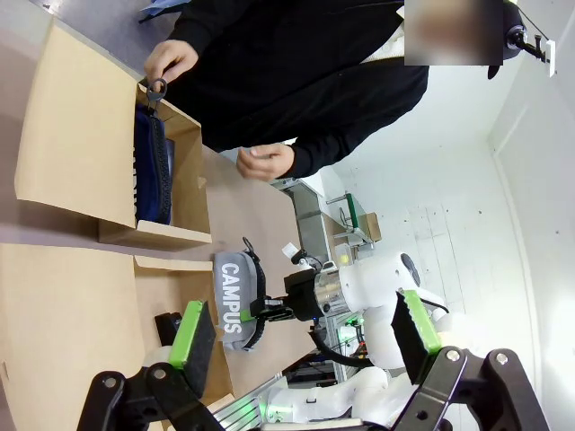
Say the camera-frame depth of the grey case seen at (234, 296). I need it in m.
0.662 m.
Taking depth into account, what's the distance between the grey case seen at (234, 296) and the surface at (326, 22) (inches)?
24.1 in.
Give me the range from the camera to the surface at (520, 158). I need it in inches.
99.9 in.
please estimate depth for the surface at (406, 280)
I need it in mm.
514 mm.
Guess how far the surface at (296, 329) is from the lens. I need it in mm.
1028 mm.
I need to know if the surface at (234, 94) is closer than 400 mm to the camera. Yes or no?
No.
